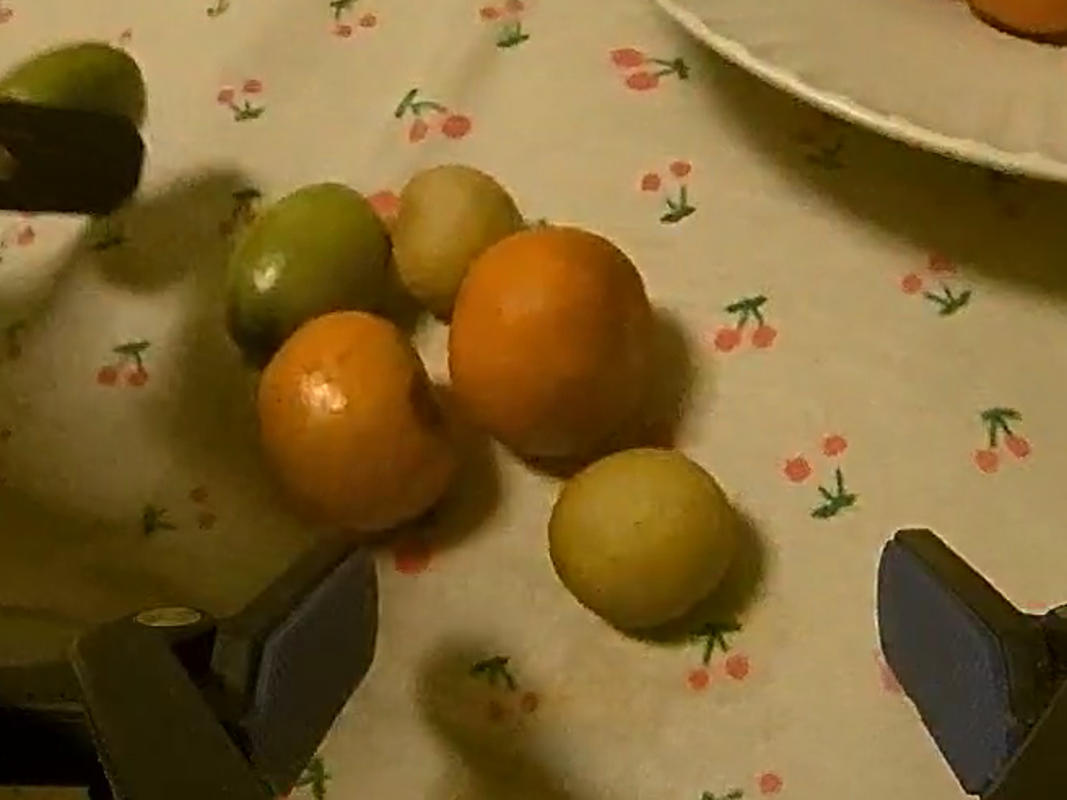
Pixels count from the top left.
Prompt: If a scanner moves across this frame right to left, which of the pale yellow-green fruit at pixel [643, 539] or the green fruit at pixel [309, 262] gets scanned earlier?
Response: The pale yellow-green fruit.

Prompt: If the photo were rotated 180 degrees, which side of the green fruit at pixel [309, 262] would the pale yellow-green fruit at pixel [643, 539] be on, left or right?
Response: Left.

